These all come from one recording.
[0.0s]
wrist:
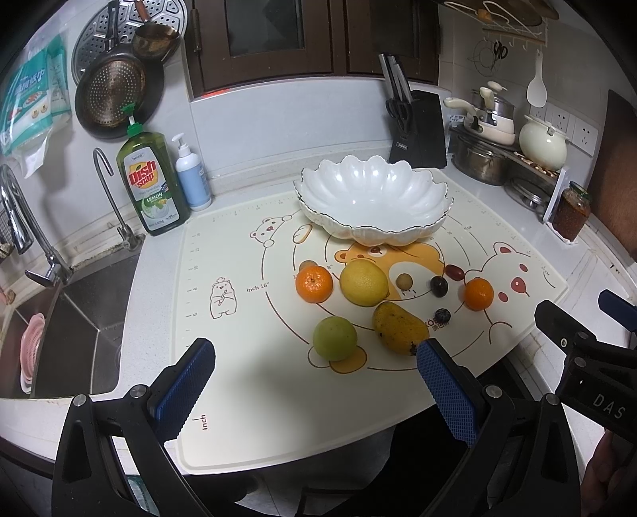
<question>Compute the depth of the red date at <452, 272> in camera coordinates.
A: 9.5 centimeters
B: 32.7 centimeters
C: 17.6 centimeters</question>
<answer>B</answer>
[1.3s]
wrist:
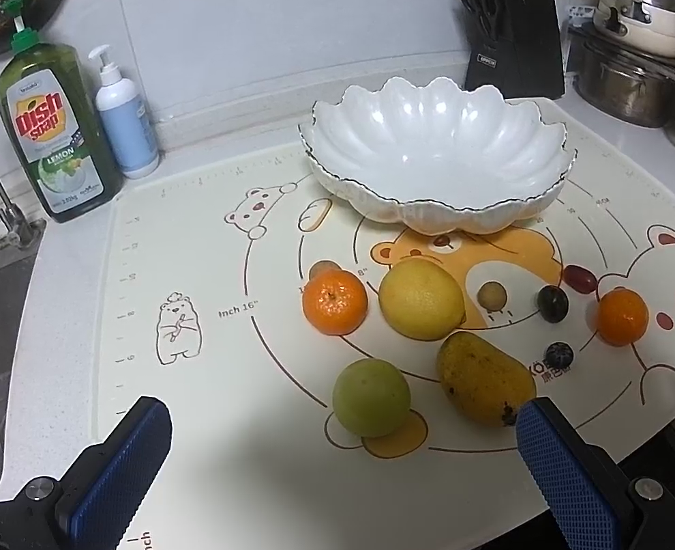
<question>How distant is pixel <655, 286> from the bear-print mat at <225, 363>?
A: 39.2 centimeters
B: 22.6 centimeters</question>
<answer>A</answer>
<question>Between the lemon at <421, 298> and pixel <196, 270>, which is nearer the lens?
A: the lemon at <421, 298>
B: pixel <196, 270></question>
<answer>A</answer>
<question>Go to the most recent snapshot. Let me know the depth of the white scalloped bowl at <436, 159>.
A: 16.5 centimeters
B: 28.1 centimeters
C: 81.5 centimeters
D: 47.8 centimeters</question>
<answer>D</answer>
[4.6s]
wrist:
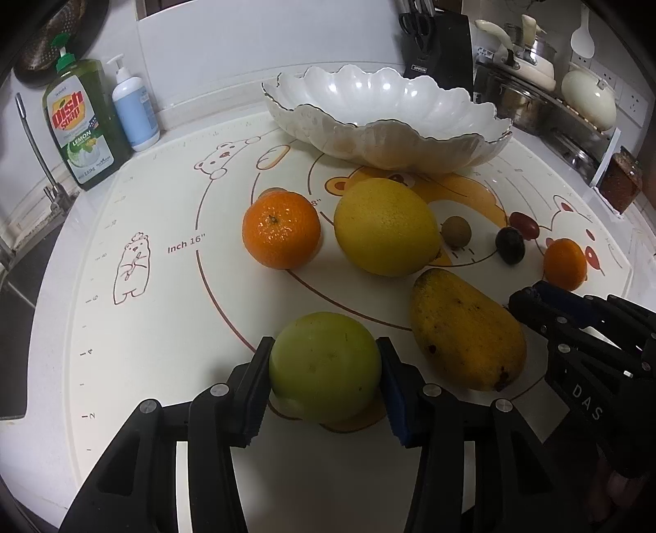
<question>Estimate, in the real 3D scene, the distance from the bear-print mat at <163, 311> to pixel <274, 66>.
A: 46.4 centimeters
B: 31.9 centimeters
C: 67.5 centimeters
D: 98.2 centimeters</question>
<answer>A</answer>
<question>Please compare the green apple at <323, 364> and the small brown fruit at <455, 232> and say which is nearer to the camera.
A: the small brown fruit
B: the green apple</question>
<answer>B</answer>
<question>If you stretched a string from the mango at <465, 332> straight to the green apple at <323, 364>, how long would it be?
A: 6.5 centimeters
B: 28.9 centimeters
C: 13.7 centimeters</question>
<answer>A</answer>
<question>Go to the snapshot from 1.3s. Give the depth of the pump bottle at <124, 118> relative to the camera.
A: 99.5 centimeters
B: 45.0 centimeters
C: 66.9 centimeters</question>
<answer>B</answer>
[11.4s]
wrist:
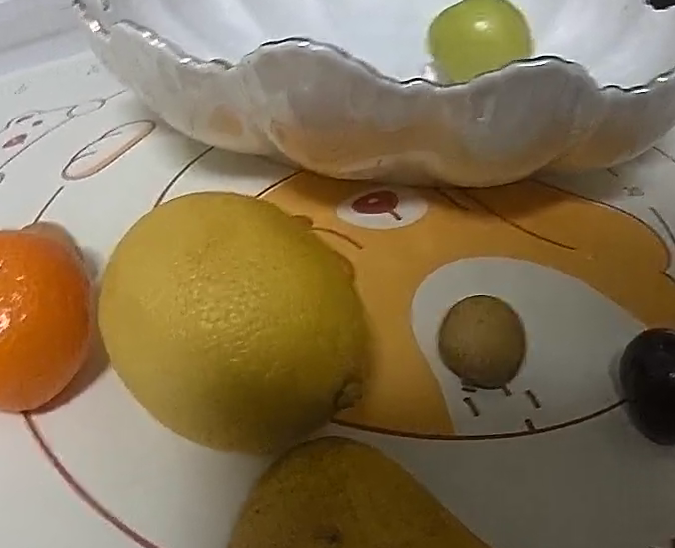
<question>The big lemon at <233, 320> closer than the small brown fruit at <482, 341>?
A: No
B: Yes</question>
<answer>B</answer>
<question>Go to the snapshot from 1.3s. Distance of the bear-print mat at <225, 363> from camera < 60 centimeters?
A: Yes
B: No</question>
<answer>A</answer>
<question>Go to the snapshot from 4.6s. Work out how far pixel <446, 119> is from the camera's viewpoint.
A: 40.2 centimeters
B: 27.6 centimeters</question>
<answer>B</answer>
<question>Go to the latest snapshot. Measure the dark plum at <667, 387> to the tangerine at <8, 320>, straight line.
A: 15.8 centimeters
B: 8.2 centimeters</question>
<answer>A</answer>
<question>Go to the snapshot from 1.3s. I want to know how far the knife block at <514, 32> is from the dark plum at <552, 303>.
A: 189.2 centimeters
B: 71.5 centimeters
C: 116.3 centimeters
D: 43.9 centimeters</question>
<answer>D</answer>
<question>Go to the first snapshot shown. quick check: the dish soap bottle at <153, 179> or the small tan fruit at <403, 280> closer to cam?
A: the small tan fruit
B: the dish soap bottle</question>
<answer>A</answer>
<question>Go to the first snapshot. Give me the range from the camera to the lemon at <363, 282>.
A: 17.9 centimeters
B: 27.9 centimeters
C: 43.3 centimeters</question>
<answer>B</answer>
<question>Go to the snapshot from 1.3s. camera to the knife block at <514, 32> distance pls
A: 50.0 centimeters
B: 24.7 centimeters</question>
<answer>A</answer>
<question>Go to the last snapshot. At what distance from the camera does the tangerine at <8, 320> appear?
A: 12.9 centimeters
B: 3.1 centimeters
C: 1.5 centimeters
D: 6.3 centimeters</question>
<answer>A</answer>
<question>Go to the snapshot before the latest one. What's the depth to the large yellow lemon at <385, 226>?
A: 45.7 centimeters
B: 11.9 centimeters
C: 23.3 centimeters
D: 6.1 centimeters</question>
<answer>B</answer>
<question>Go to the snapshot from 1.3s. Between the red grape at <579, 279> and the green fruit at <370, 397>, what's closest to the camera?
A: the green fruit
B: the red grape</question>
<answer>A</answer>
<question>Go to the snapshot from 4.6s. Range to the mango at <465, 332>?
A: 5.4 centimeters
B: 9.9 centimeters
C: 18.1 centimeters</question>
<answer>B</answer>
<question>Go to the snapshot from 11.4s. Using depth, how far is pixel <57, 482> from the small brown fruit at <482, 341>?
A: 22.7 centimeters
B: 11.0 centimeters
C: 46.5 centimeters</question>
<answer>B</answer>
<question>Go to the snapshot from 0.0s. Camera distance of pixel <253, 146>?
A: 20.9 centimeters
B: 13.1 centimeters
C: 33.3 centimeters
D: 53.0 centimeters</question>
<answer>D</answer>
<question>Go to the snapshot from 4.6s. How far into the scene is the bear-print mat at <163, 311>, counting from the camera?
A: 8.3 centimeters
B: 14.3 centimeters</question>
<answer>B</answer>
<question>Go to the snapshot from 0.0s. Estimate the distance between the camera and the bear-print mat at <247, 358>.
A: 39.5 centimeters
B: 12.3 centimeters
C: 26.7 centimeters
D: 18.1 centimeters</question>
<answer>C</answer>
